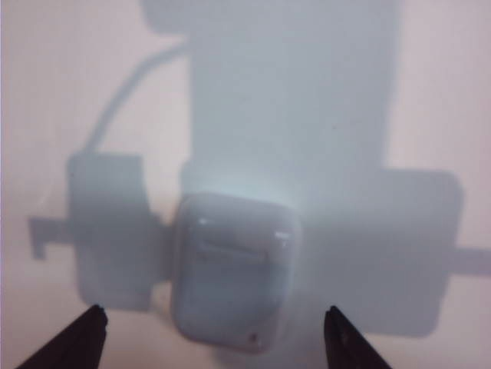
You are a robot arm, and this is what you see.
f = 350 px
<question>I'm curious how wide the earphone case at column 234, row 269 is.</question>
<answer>44 mm</answer>
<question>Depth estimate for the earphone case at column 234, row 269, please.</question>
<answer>123 mm</answer>
